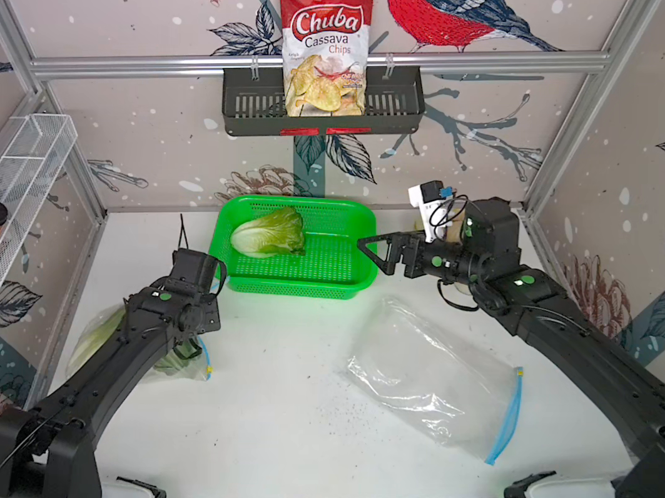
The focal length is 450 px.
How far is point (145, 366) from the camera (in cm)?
54.9
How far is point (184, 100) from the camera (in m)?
1.041
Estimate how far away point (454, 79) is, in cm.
102.9
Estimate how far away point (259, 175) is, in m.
1.223
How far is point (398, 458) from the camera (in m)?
0.835
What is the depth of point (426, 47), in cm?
96.7
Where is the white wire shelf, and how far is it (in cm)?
(20, 169), 87.9 cm
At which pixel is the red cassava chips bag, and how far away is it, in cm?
(325, 29), 86.8 cm
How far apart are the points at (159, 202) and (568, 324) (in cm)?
103.1
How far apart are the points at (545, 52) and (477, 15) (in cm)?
18.3
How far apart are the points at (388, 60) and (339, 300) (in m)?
0.517
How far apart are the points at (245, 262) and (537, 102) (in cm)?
79.3
